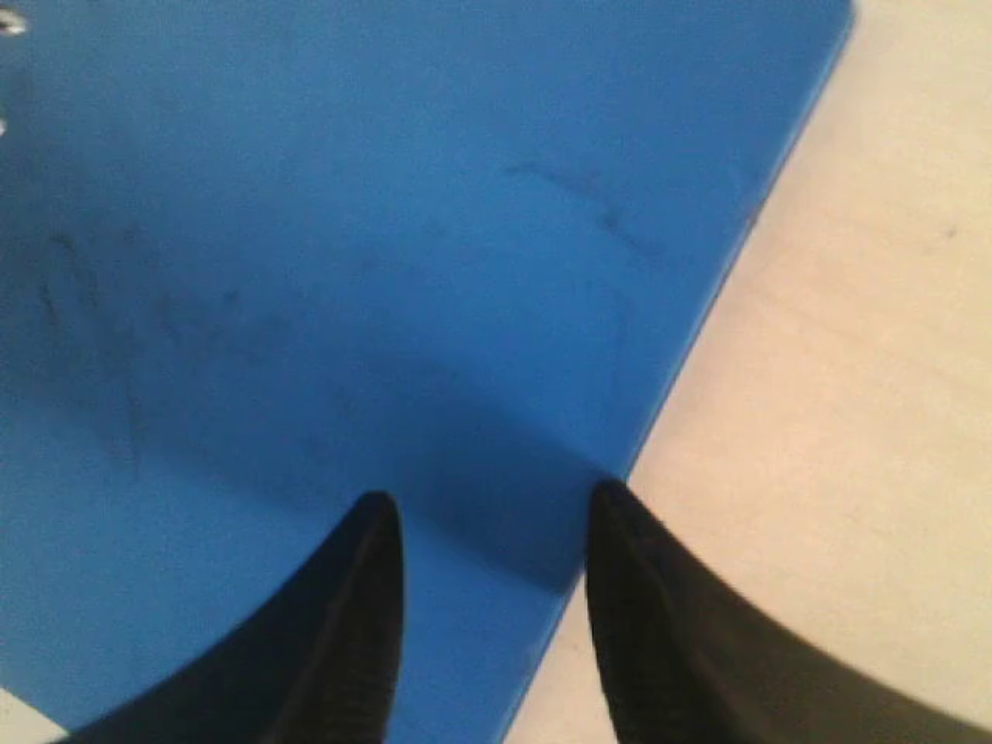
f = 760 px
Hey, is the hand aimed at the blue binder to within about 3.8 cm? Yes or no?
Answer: No
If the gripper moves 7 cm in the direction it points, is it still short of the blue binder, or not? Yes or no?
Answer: No
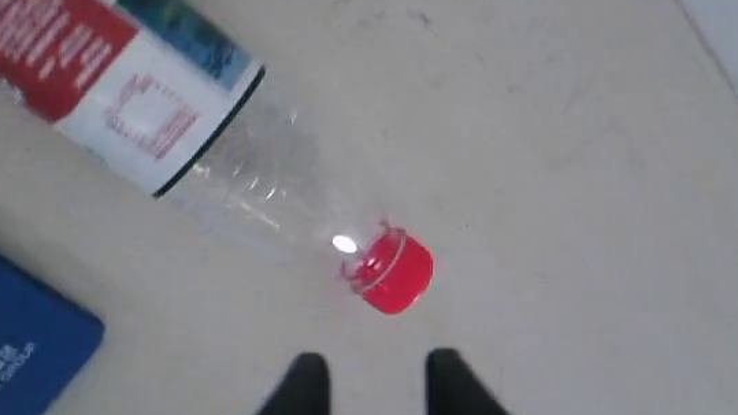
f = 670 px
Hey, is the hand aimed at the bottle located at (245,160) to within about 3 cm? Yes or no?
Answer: No
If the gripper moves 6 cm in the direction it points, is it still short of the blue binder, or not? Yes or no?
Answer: Yes
